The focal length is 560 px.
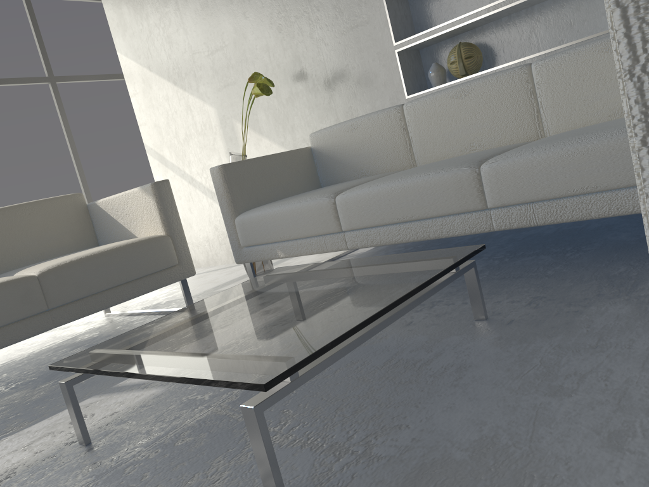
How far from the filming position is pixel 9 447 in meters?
1.38

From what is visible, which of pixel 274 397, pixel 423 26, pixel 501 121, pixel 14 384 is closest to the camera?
pixel 274 397

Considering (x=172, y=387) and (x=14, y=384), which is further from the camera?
(x=14, y=384)

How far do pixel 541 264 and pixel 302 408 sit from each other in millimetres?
998

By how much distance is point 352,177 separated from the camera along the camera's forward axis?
107 inches

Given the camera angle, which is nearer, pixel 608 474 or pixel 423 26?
pixel 608 474

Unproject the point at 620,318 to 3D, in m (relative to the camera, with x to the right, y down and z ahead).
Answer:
(0.63, 0.16, 1.20)

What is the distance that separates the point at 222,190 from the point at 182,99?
1.55m

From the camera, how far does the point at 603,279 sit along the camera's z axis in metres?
1.48

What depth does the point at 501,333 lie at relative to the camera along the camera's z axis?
128 centimetres

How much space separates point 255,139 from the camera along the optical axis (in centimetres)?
338

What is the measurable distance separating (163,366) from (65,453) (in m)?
0.43

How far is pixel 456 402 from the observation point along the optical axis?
39.8 inches

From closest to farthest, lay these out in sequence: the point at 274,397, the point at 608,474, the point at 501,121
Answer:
the point at 608,474 → the point at 274,397 → the point at 501,121

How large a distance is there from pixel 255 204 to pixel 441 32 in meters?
1.13

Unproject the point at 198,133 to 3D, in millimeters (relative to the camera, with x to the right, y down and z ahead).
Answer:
(-827, -723, 3694)

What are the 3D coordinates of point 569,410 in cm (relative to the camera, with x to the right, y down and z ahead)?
(39, 26, 89)

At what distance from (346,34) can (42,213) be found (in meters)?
1.69

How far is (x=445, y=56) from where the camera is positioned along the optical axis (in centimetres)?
273

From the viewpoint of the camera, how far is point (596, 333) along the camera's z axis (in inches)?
45.3

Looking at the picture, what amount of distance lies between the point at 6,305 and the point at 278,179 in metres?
1.24

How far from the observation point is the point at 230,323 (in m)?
1.23

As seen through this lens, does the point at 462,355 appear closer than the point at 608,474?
No
